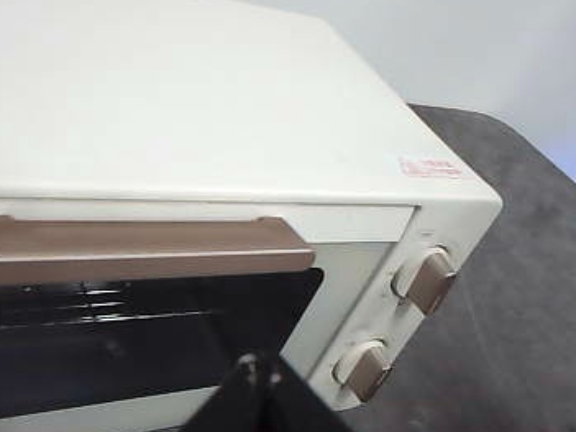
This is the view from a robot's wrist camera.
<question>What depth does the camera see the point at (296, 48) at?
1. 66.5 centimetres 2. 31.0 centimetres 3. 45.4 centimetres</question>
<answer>3.</answer>
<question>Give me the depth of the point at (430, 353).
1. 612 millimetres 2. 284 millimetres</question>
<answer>1.</answer>
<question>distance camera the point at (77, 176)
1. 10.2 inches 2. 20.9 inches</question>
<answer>1.</answer>
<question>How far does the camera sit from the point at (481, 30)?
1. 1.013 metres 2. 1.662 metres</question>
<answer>1.</answer>
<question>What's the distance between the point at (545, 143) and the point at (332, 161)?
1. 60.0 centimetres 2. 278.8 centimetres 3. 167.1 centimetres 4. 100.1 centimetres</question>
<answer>4.</answer>
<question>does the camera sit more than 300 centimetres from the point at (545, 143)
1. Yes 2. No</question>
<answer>2.</answer>
